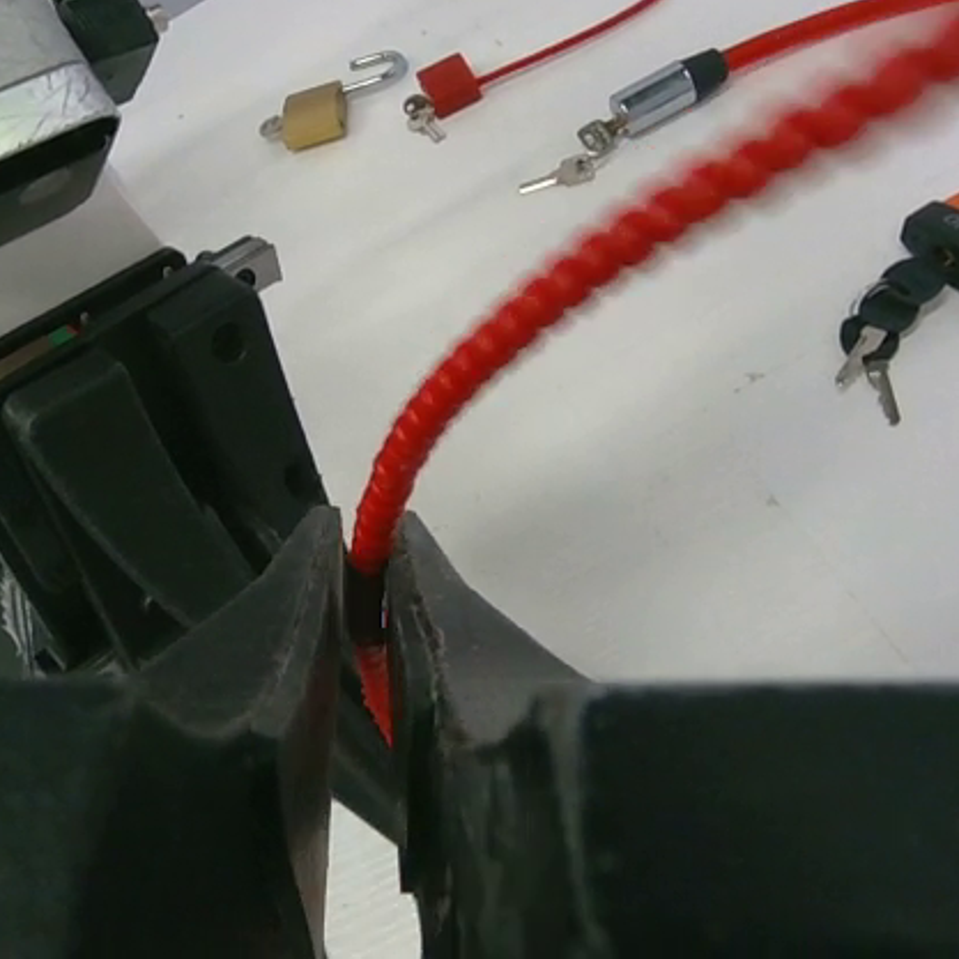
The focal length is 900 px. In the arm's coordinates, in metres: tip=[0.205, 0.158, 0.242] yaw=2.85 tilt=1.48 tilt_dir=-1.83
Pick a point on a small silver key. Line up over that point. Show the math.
Small silver key: at (573, 171)
Going straight down, the gripper lands at: (596, 806)
Error right in the picture ~ 0.034 m, after correcting for the viewing angle (in raw pixels, the point is left of the landing spot)
Error up in the picture ~ 0.321 m
Picture right, in the arm's axes = (cos(yaw), sin(yaw)) = (cos(2.85), sin(2.85)) = (-0.958, 0.287)
Picture up, in the arm's axes = (-sin(yaw), cos(yaw)) = (-0.287, -0.958)
Move = error right * picture right + error up * picture up = 0.034 * (-0.958, 0.287) + 0.321 * (-0.287, -0.958) = (-0.125, -0.298) m
Target = tip + move = (0.205, 0.158) + (-0.125, -0.298) = (0.080, -0.140) m
Length of the move = sqrt((-0.125)**2 + (-0.298)**2) = 0.323 m
Lined up before the move (within 0.02 m)? 0.323 >= 0.02, so no
